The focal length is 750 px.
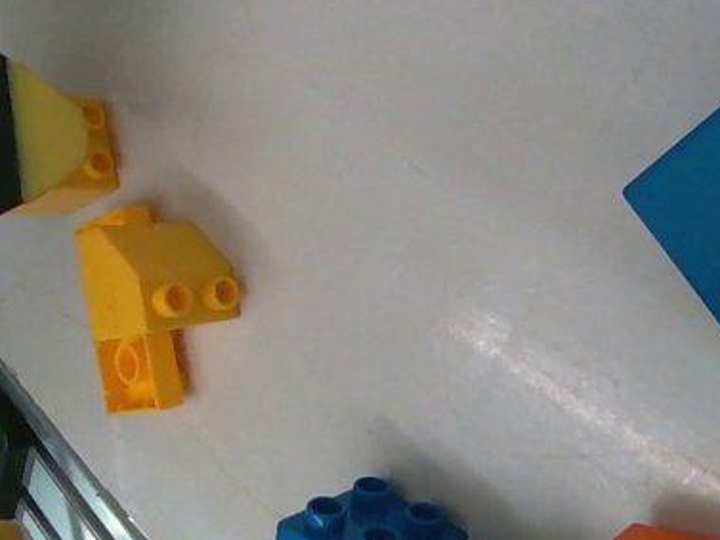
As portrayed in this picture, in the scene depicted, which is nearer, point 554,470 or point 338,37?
point 554,470

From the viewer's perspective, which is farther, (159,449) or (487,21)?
(159,449)

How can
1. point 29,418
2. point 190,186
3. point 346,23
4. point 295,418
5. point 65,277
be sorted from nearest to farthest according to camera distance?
point 346,23 < point 295,418 < point 190,186 < point 65,277 < point 29,418

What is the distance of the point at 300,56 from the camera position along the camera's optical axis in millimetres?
196

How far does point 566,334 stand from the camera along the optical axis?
0.499 ft

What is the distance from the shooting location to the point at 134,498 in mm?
270

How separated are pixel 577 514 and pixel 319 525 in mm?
56

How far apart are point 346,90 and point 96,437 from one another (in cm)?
17.3

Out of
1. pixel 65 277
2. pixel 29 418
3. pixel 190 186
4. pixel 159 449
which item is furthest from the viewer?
pixel 29 418

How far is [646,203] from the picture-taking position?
4.25 inches

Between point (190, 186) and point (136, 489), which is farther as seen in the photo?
point (136, 489)

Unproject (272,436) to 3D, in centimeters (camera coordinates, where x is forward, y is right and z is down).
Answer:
(21.6, -2.5, 4.8)

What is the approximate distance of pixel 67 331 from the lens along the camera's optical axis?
290 millimetres

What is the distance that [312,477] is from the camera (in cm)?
20.6

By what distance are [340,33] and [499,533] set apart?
0.125m

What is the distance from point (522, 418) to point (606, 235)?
1.73 inches

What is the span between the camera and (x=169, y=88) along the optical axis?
0.235m

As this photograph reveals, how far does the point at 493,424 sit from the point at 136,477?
154 mm

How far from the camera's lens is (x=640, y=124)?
0.139 metres

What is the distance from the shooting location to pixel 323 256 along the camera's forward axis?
196 millimetres

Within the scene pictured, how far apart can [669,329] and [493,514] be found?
0.060 metres

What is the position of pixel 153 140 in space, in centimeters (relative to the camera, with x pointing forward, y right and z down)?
(24.2, -6.5, -4.1)

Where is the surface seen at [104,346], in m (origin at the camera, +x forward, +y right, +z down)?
(0.248, -0.083, 0.025)
